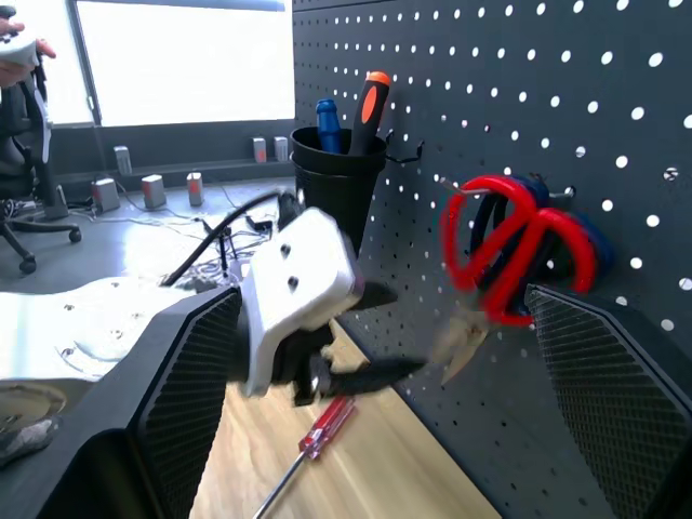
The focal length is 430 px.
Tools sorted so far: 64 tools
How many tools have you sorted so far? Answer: 64 tools.
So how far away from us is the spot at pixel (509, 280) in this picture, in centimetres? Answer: 23.8 cm
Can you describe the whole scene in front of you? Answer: You are looking at a wooden work surface beside a dark pegboard, where scissors hang and a black cup holds some tools. A white and black robotic device is in the middle of the view, and a screwdriver lies on the wood. Behind it is a bright room with windows, an office chair and cables on the floor.
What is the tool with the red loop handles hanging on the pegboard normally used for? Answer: Cutting things.
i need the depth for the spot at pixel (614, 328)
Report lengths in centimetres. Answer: 7.5 cm
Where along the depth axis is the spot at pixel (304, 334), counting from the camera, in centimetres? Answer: 22.2 cm
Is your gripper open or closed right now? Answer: Open.
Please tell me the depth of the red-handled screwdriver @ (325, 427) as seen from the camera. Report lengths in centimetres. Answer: 42.0 cm
